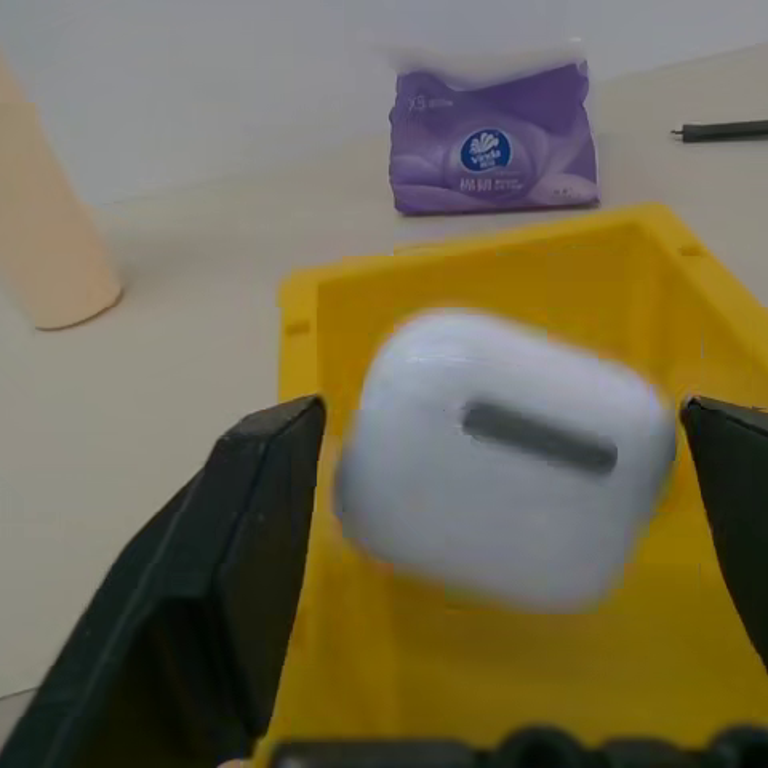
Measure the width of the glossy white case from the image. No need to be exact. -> Side to side, the width of the glossy white case is about 5 centimetres.
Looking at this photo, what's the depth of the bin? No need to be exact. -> The distance from the camera to the bin is 14 centimetres.
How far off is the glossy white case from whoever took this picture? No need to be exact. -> The z-distance from the camera to the glossy white case is 10 centimetres.
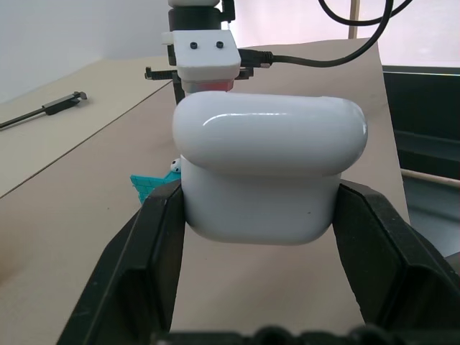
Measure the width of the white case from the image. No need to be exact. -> Side to side, the width of the white case is about 5 centimetres.
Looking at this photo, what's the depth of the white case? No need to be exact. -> The distance from the camera to the white case is 8 centimetres.
